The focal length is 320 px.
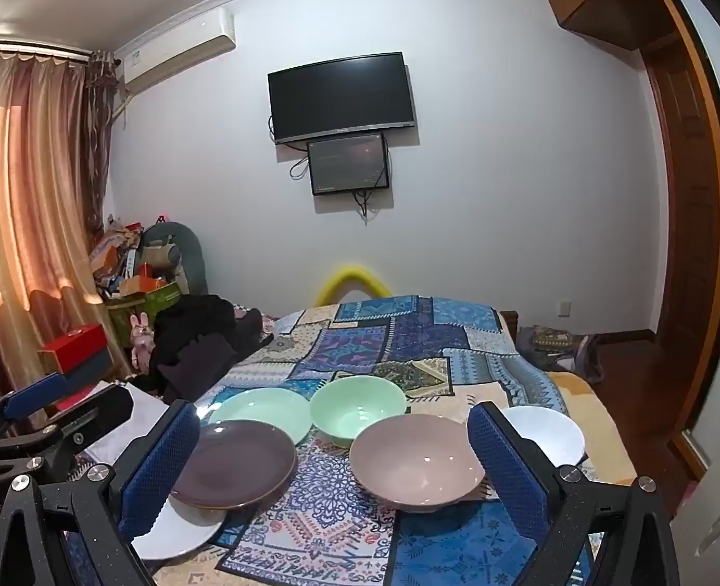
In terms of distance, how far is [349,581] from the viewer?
0.199 m

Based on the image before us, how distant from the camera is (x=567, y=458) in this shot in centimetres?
28.6

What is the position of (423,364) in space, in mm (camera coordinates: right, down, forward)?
(135, 147, 655)

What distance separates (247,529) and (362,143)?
1541mm

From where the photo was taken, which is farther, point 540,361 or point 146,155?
point 146,155

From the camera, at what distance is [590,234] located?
148.0 centimetres

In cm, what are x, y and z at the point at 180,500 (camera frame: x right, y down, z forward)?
(-20.9, 24.4, 27.7)

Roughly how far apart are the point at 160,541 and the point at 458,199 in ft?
5.494

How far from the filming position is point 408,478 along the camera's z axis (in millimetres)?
337

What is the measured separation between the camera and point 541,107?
4.343 ft

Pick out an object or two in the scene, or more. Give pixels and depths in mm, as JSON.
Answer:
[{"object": "patterned cloth", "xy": [445, 570], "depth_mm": 203}]

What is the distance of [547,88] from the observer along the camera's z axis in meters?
1.280

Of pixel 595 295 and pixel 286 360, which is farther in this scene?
pixel 595 295

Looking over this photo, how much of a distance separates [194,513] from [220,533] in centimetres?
5.0

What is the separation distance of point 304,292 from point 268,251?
12.03 inches

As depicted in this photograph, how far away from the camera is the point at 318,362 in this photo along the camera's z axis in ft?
2.447

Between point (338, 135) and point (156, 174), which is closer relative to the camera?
point (338, 135)

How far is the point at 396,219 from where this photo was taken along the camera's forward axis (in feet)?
5.258
